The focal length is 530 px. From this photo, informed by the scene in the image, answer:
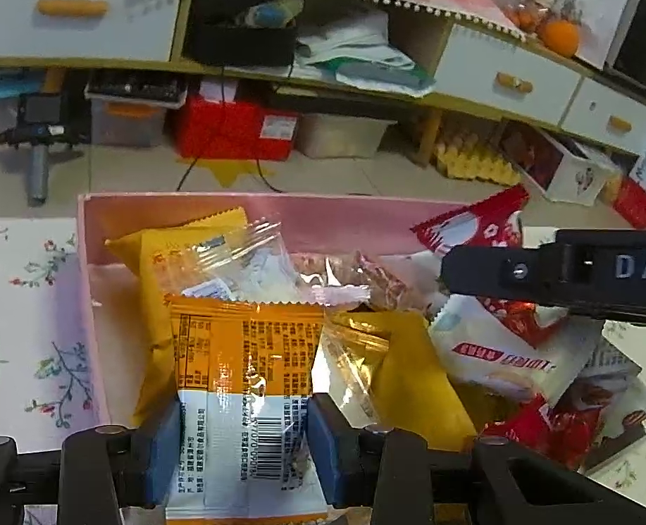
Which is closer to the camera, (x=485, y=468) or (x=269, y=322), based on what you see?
(x=485, y=468)

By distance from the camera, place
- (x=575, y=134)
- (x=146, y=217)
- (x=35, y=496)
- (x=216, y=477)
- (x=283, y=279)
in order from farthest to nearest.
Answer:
(x=575, y=134)
(x=146, y=217)
(x=283, y=279)
(x=216, y=477)
(x=35, y=496)

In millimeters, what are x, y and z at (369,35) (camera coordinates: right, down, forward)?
(104, -454, 989)

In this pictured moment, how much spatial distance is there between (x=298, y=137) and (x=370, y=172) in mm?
178

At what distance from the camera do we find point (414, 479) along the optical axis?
0.271 ft

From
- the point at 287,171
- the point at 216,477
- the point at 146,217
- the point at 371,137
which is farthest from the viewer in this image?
the point at 371,137

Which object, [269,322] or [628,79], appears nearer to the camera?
[269,322]

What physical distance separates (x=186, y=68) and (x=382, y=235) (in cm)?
67.6

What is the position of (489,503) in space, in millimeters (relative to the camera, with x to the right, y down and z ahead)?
(29, 40, 79)

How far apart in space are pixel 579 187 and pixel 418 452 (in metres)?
1.540

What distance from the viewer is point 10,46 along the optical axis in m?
0.694

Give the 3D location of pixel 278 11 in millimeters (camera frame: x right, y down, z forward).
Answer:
(-64, -421, 811)

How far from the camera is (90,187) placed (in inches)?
32.29

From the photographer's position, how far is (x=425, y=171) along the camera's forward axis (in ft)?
4.106

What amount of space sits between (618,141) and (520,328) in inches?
58.53

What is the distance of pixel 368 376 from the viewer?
20.0cm

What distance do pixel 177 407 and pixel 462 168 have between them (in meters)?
1.248

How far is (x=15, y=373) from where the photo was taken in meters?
0.194

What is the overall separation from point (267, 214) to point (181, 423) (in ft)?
0.548

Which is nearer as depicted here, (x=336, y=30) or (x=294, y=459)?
(x=294, y=459)

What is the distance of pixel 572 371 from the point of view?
19.1 cm

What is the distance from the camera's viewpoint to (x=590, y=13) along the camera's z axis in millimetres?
1150

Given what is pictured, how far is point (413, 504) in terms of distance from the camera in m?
0.075
